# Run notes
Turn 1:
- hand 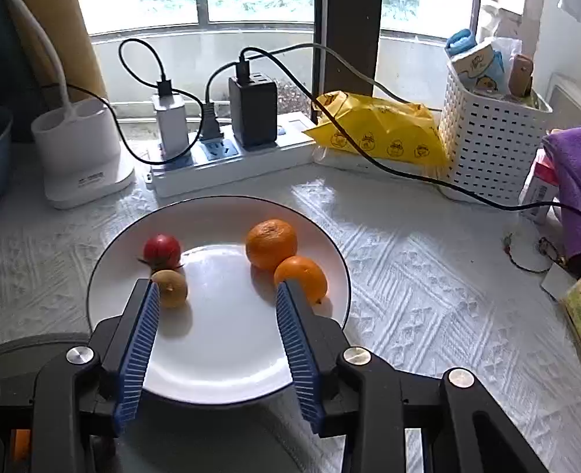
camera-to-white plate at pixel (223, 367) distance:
215 mm
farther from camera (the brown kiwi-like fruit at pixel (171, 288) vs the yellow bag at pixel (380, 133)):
The yellow bag
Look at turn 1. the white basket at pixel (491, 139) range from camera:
292 mm
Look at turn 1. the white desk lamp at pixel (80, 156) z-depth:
326 mm
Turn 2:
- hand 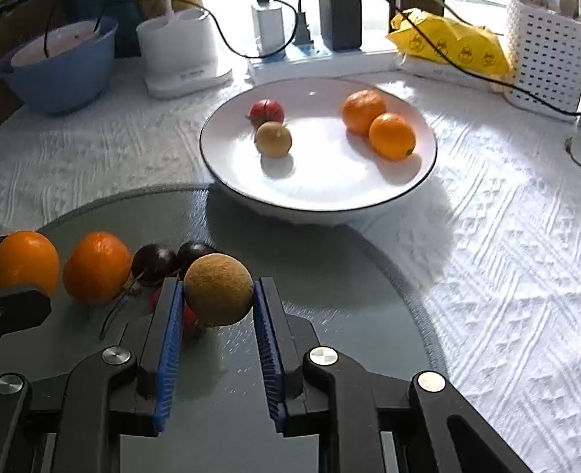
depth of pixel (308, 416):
74 mm
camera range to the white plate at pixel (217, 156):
254 mm
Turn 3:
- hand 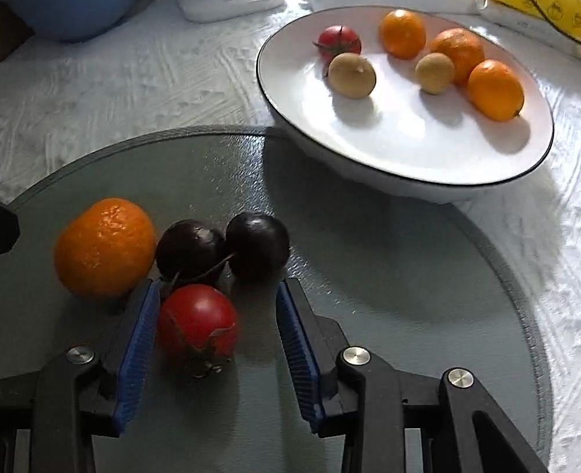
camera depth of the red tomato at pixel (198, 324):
109 mm
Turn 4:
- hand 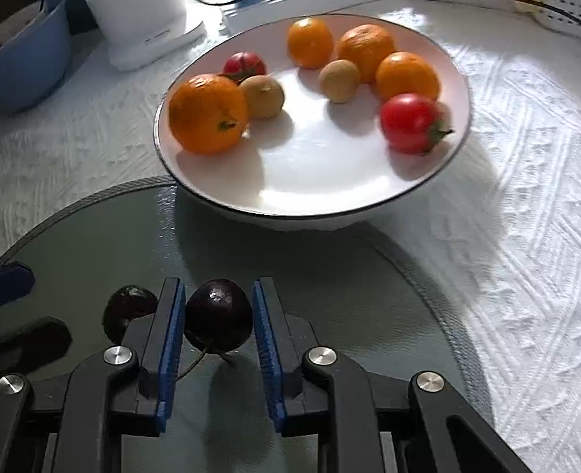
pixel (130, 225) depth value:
190 mm
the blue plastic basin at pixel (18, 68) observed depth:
234 mm
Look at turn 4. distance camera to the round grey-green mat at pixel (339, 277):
157 mm
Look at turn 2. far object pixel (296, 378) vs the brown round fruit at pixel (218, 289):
The brown round fruit at pixel (218, 289)
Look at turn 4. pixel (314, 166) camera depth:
182 mm
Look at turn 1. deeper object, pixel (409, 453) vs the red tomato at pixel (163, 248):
The red tomato at pixel (163, 248)
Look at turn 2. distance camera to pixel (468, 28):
312 mm
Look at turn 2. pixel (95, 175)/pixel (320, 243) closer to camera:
Pixel (320, 243)
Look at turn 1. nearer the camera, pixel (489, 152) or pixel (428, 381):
Pixel (428, 381)
